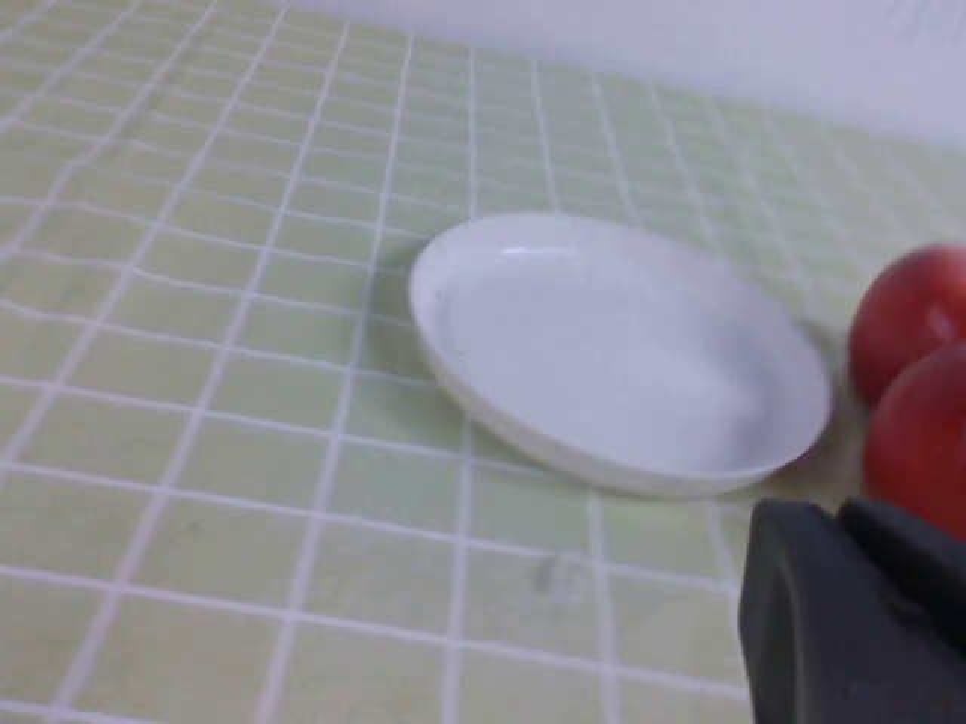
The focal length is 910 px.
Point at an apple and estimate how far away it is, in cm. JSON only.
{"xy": [910, 315], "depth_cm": 38.8}
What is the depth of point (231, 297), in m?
0.38
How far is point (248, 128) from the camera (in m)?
0.51
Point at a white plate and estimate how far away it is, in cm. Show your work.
Location: (612, 350)
Endpoints: (410, 275), (817, 436)
Span in the image = sqrt((817 - 410)^2 + (436 - 275)^2) = 438 px
True span ≈ 18.0 cm
Depth = focal length * true span / span in the image = 910 * 18.0 / 438 = 37.4 cm
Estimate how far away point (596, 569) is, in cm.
30.9
